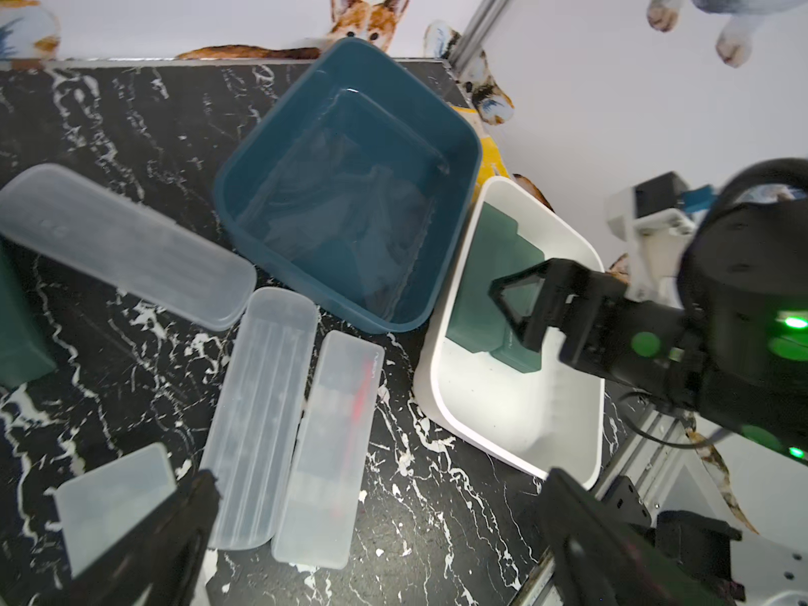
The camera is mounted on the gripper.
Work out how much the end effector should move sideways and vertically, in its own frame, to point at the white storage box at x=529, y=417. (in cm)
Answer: The gripper should go 20.2 cm to the right and 26.1 cm down.
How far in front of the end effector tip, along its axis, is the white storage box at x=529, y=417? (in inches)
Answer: Approximately 11.0 in.
